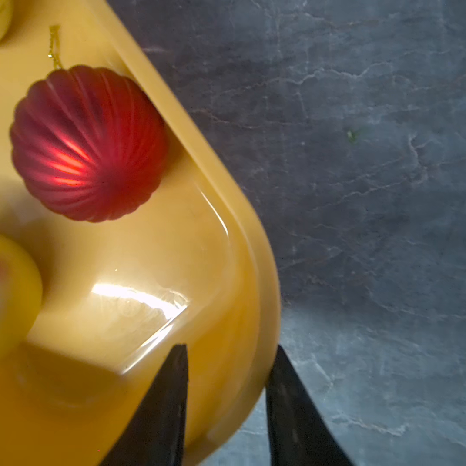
> With pixel x increasing to the right, is the red bauble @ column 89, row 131's x-coordinate minus the image centre's x positive or negative? Format: JSON
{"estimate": "negative"}
> Which way should a virtual pan shift the view, right or left, so that the red bauble drifts toward the edge? Format: JSON
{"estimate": "right"}
